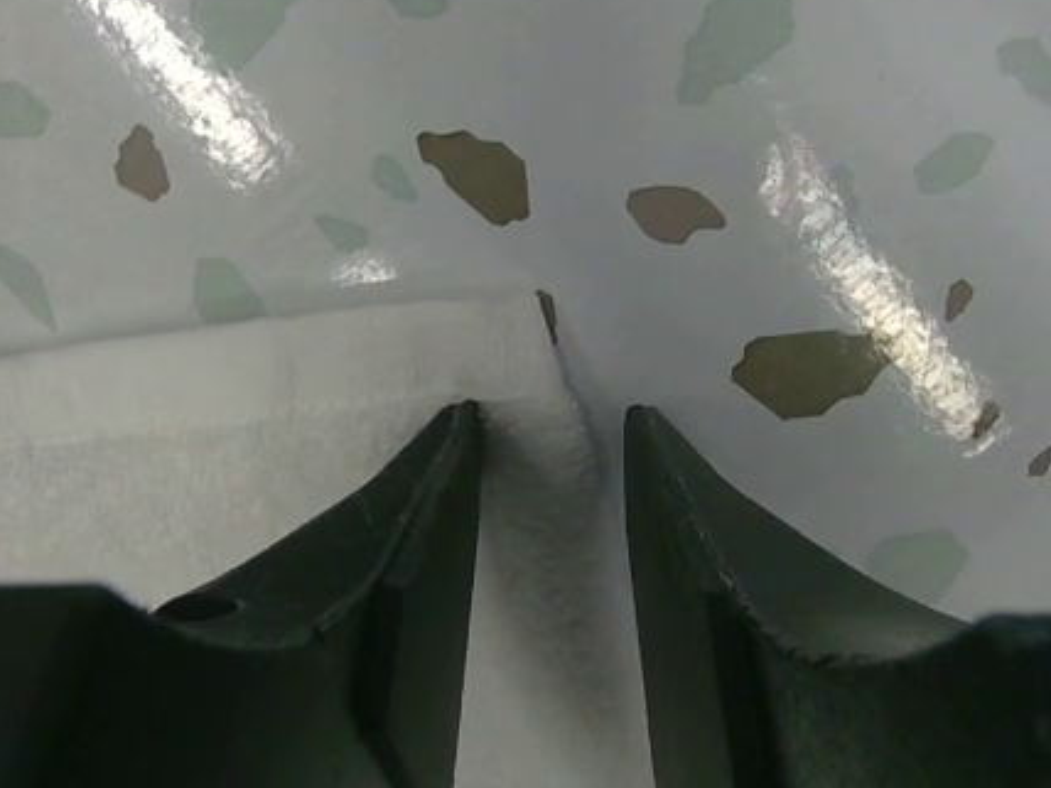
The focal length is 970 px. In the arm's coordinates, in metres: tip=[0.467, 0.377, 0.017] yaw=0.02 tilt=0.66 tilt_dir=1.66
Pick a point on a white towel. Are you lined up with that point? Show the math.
White towel: pixel (138, 467)
Going straight down, the gripper lands at: (551, 424)
Gap right in the image ≈ -0.069 m
Gap up in the image ≈ -0.010 m
Image right, in the arm's axes = (cos(yaw), sin(yaw)) = (cos(0.02), sin(0.02)) = (1.000, 0.020)
Image up, in the arm's axes = (-sin(yaw), cos(yaw)) = (-0.020, 1.000)
Move = gap right × image right + gap up × image up = -0.069 × (1.000, 0.020) + (-0.010) × (-0.020, 1.000) = (-0.069, -0.011) m
Target = tip + move = (0.467, 0.377) + (-0.069, -0.011) = (0.398, 0.366) m
Length of the move = √((-0.069)² + (-0.011)²) = 0.070 m
Lined up (within 0.02 m)? 0.070 ≥ 0.02, so no
